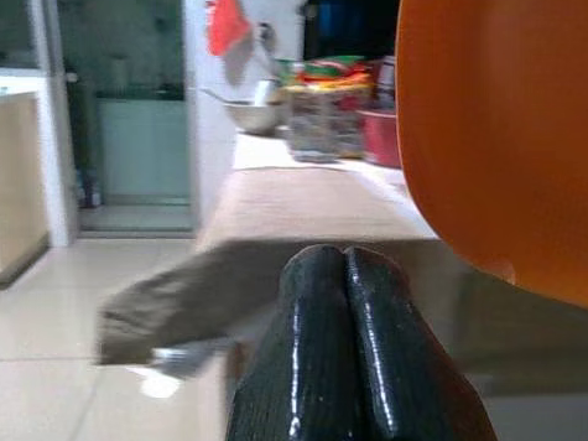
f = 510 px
Q1. Estimate how far from the lens the spot at column 542, row 109 is. Answer in centimeters. Answer in a sentence.
A1. The camera is separated from the spot at column 542, row 109 by 19.9cm.

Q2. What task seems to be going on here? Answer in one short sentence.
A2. A gripper seems to be handling or moving near a large orange object beside a table.

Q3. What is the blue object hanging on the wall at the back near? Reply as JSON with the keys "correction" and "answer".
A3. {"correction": "The object hanging on the wall is red-orange, not blue.", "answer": "It hangs above the bowl at the far end of the table."}

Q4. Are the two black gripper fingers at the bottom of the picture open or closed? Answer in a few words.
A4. Closed, pressed together

